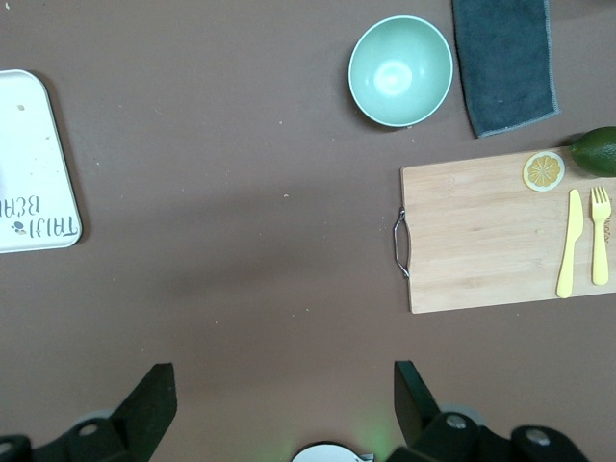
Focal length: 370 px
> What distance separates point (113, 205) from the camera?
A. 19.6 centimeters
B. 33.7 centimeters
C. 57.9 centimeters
C
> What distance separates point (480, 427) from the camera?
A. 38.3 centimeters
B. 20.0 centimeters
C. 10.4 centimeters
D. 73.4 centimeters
C
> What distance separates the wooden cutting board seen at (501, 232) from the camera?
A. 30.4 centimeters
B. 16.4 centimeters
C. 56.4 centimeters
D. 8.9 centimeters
C
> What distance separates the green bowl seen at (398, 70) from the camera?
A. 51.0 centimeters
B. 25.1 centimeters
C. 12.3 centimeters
A
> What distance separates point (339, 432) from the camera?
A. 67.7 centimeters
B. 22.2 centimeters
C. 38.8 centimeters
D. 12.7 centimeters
A
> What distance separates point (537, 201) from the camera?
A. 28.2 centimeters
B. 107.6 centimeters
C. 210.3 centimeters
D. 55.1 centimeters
D
